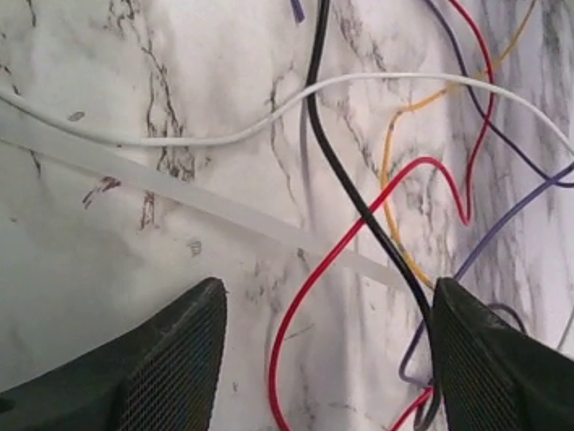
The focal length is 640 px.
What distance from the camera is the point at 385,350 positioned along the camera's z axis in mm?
213

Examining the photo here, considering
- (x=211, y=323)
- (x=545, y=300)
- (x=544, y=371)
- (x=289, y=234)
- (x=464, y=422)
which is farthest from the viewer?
(x=545, y=300)

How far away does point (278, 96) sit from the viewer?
177 millimetres

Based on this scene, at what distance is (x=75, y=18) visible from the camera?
131mm

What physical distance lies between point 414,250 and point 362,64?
70mm

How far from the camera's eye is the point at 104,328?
133mm

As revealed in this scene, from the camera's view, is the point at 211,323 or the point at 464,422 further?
the point at 211,323

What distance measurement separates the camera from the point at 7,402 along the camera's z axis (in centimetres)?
7.9

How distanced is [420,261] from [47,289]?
0.14 metres

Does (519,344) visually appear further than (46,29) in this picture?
No

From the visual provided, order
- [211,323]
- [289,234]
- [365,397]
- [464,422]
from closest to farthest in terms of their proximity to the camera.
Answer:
[464,422]
[211,323]
[289,234]
[365,397]

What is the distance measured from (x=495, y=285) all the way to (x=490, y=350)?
200 millimetres

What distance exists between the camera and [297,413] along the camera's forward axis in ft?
0.58

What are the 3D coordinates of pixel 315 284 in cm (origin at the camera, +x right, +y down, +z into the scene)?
(0.9, 2.0, 18.6)

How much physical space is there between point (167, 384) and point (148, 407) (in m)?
0.01

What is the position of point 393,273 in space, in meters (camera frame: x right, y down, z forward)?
(0.037, 0.020, 0.219)

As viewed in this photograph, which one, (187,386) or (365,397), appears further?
(365,397)

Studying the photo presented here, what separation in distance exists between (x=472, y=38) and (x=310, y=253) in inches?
5.87

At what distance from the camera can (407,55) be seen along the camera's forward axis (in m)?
0.23

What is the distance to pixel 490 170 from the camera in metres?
0.29

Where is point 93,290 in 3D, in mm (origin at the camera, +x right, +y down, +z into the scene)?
(-39, 15, 132)

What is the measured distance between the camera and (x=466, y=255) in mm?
265
